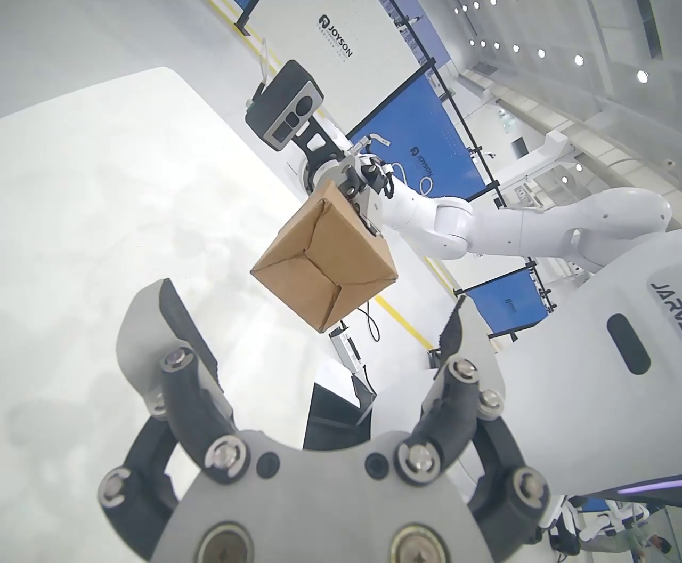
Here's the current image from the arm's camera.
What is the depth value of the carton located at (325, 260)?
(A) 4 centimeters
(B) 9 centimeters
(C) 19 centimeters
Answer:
(C)
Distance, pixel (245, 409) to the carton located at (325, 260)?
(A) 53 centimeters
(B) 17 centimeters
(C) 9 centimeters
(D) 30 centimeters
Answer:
(D)
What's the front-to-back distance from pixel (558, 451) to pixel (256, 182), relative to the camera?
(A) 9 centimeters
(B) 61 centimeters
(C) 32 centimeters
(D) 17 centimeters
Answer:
(C)
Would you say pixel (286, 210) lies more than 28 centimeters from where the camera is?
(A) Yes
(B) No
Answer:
(A)
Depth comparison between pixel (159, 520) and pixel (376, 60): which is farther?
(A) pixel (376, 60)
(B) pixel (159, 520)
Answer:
(A)
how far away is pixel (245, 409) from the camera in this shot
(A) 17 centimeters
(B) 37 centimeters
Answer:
(B)
